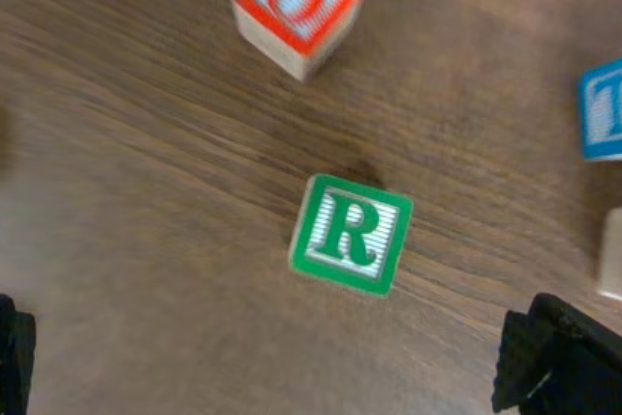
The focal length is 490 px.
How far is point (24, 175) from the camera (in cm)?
18.7
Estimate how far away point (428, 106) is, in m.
0.179
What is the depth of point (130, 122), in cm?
18.7
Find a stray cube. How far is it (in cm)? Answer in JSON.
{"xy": [347, 243], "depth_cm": 14.7}
